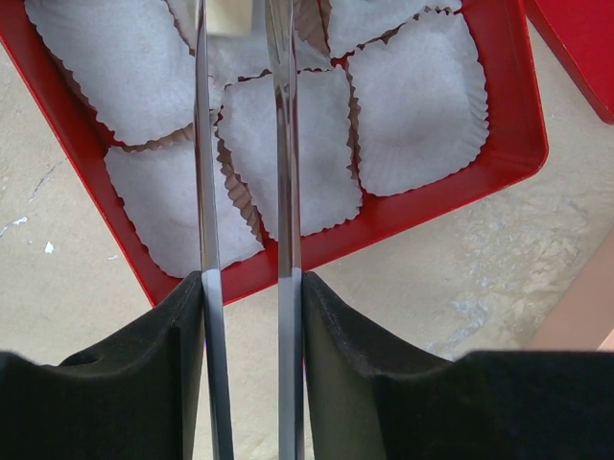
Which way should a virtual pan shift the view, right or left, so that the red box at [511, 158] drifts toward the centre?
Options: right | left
right
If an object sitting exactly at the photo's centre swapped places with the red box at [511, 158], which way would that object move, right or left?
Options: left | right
right
